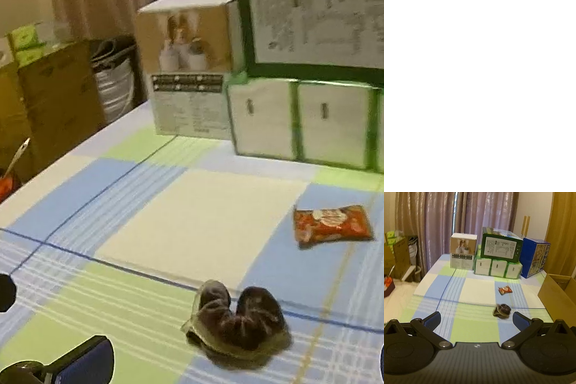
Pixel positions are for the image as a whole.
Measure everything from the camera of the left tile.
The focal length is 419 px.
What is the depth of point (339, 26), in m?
0.36
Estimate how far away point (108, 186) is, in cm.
46.9
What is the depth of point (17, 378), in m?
0.08
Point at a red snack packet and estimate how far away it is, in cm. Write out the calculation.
Position in the image: (331, 224)
Edge pixels: (330, 208), (335, 242)
Apparent size = √((335 - 330)² + (242 - 208)²) = 34 px
Real size ≈ 2.9 cm
Depth = focal length · real size / apparent size = 419 · 2.9 / 34 = 35.7 cm
